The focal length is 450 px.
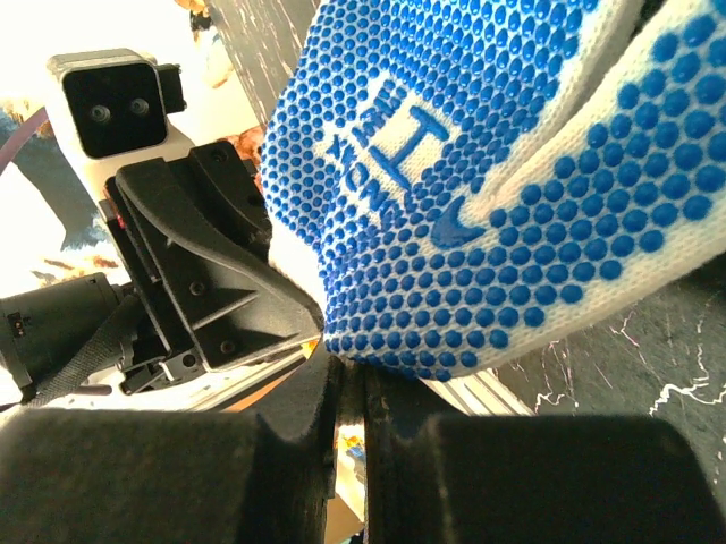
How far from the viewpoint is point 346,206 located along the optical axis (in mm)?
117

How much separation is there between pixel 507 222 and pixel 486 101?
0.029 metres

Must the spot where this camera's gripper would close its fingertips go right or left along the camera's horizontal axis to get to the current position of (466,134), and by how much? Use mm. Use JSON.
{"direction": "right", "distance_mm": 25}

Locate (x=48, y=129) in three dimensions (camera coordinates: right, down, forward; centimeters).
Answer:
(-43.2, -20.2, 60.2)

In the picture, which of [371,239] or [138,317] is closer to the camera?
[371,239]

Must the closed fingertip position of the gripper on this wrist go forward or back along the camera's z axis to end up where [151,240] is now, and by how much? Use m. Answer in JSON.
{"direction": "forward", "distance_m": 0.032}

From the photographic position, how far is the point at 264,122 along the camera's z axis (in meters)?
0.601

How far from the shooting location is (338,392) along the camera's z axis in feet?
0.286

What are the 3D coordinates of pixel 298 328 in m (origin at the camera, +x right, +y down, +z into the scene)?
(-0.023, 0.018, 0.160)

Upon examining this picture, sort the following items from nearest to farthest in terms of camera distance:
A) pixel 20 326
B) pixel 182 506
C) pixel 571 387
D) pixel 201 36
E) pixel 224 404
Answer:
pixel 182 506 < pixel 571 387 < pixel 20 326 < pixel 201 36 < pixel 224 404

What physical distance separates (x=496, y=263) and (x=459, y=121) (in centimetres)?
3.5

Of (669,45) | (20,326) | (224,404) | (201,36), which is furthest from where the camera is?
(224,404)

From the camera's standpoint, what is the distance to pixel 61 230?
2.145 ft

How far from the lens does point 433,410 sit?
8.0 centimetres

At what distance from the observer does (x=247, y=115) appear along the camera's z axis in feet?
2.270

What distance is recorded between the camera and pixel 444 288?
9.1cm

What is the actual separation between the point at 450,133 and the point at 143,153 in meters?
0.180

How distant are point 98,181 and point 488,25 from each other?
0.625 feet

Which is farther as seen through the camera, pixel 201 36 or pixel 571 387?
pixel 201 36

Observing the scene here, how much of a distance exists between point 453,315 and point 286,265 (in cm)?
7.7

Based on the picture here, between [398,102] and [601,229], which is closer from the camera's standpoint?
[601,229]

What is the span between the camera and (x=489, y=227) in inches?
3.47

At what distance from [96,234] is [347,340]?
700 millimetres

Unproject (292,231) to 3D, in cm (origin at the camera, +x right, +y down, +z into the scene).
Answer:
(-2.1, -1.3, 13.1)

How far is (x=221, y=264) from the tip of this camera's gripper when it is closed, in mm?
61

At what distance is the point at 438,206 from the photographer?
0.321ft

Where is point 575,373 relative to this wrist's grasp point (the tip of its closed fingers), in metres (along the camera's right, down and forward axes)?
(0.083, 0.017, 0.018)
